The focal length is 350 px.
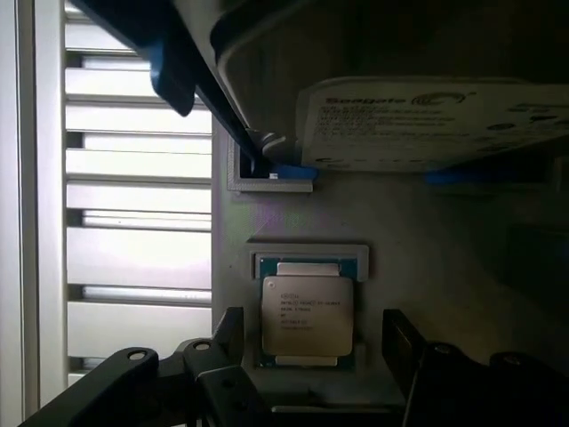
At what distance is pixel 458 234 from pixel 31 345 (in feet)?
0.75

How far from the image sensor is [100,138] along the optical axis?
180 millimetres

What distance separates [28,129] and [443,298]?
228mm

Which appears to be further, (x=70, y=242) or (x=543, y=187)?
(x=70, y=242)

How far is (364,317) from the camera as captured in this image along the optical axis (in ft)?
0.57

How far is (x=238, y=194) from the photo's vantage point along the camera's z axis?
171 mm

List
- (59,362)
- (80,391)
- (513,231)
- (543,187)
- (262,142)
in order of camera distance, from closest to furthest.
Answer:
(80,391) → (262,142) → (543,187) → (513,231) → (59,362)

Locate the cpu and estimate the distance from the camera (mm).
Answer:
(307, 316), 160 mm

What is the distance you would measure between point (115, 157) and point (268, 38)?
0.17m

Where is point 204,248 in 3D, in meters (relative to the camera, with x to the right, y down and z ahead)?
(-0.041, 0.016, 0.180)

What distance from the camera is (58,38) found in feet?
0.57

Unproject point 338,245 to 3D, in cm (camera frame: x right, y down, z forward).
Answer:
(2.5, 1.3, 16.2)

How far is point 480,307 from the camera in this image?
6.73 inches

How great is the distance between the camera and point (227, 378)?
0.279 feet

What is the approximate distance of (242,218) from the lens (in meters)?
0.17

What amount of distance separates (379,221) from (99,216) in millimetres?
144

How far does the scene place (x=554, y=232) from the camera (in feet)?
0.46

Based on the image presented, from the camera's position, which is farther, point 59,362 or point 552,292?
point 59,362
